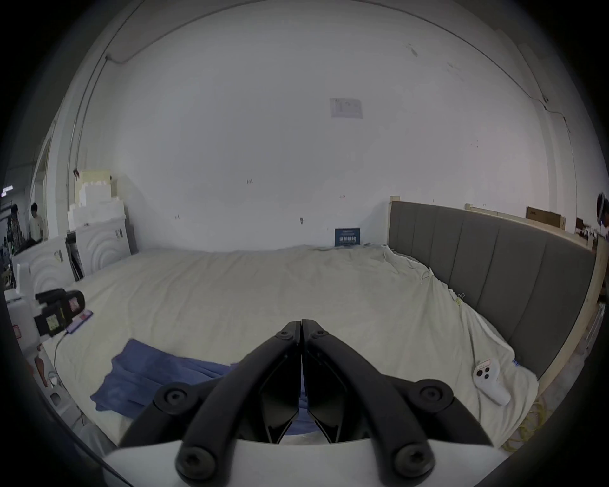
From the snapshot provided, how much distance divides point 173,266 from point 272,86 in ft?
4.422

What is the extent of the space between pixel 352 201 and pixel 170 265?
122.1 cm

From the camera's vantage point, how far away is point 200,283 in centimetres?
67.9

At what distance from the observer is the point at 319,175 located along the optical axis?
1.112m

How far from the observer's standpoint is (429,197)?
3.697ft

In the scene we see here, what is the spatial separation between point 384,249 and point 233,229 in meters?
1.007

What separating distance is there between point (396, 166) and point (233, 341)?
4.375 ft

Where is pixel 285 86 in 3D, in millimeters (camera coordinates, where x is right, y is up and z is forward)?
(-133, 1105, 936)

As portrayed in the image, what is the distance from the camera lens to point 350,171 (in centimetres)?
110.1

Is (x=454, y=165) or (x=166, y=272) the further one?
(x=454, y=165)

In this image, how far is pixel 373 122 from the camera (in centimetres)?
100.1

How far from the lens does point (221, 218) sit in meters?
1.189

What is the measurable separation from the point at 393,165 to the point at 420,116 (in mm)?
517

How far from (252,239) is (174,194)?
74.3 centimetres

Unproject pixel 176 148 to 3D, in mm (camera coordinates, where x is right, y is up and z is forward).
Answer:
(-997, 743, 1043)

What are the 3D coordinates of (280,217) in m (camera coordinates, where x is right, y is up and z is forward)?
(-0.164, 0.177, 1.187)

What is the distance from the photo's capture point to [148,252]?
1.111 meters

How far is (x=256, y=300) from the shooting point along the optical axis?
575 millimetres

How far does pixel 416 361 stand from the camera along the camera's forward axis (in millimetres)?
290

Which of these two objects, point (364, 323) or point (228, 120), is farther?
point (228, 120)

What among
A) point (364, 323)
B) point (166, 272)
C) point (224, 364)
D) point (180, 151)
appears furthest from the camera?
point (180, 151)

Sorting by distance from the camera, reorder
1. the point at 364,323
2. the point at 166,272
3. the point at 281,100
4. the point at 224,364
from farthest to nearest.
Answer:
the point at 281,100, the point at 166,272, the point at 364,323, the point at 224,364

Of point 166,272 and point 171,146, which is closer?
point 166,272
